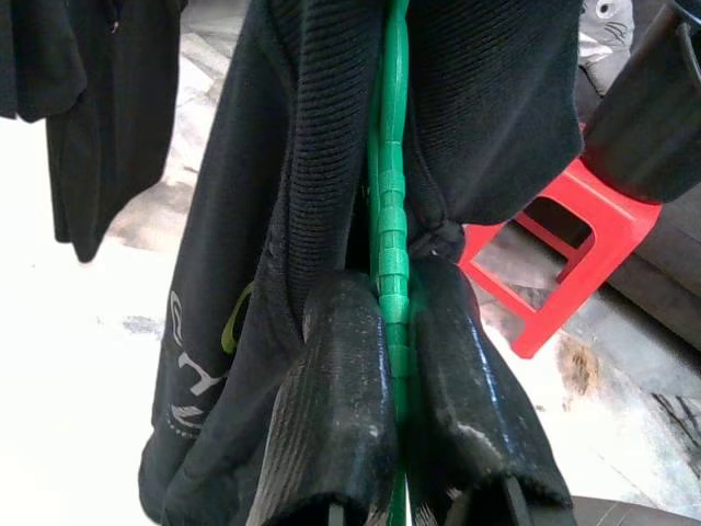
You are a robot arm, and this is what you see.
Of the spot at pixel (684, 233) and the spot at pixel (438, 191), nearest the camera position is the spot at pixel (438, 191).
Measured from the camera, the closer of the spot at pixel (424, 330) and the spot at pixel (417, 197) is the spot at pixel (424, 330).
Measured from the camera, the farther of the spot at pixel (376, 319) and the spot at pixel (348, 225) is the spot at pixel (348, 225).
